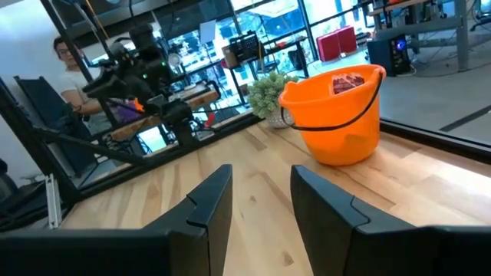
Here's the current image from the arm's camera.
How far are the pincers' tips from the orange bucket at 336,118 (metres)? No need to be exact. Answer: About 0.27 metres.
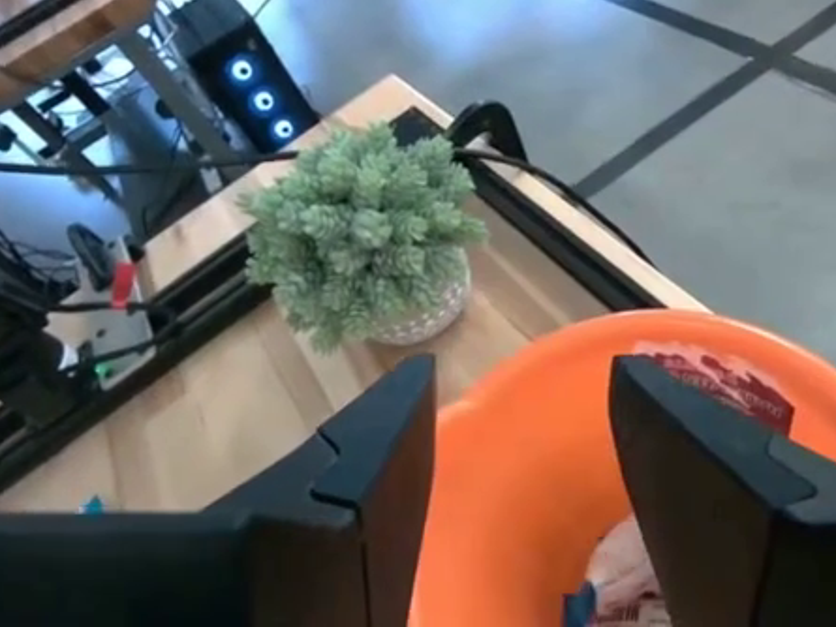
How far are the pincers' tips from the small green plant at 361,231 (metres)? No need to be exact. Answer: About 0.24 metres.
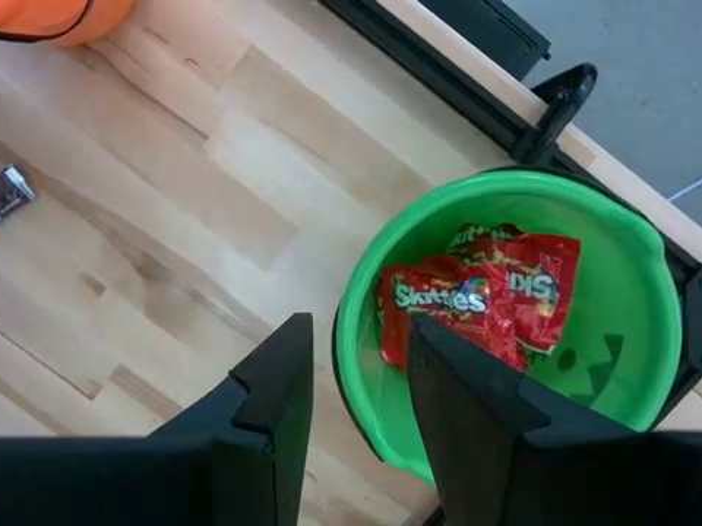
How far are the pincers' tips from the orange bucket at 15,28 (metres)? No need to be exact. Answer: About 0.27 metres.
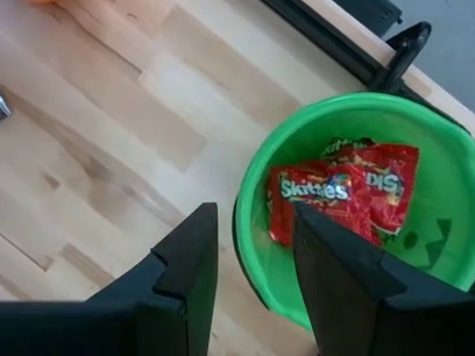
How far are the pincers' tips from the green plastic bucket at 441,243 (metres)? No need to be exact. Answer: About 0.23 metres.
